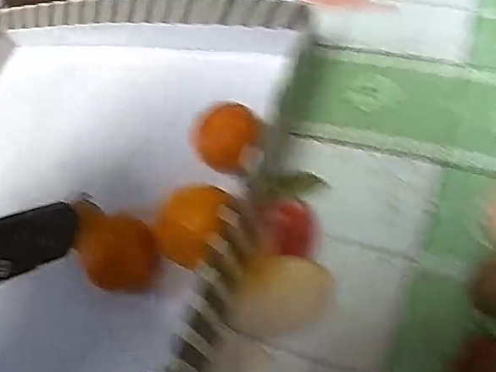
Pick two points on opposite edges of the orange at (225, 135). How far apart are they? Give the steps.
Real size ≈ 2.9 cm
Edge pixels: (211, 167), (239, 104)
Apparent size = √((239 - 211)² + (167 - 104)²) = 69 px
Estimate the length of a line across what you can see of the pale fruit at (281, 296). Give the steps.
Real size ≈ 3.3 cm
Edge pixels: (277, 336), (287, 256)
Apparent size = √((287 - 277)² + (336 - 256)²) = 81 px
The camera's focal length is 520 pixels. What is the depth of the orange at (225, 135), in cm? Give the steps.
Distance = focal length · real size / apparent size = 520 · 2.9 / 69 = 21.9 cm
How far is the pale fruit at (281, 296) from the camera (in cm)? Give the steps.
Distance = focal length · real size / apparent size = 520 · 3.3 / 81 = 21.2 cm
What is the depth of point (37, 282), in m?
0.230
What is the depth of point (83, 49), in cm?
29.5
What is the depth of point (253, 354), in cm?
19.6
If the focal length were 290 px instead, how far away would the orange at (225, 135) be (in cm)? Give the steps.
Distance = focal length · real size / apparent size = 290 · 2.9 / 69 = 12.2 cm
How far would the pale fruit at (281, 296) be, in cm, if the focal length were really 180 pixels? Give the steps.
Distance = focal length · real size / apparent size = 180 · 3.3 / 81 = 7.3 cm
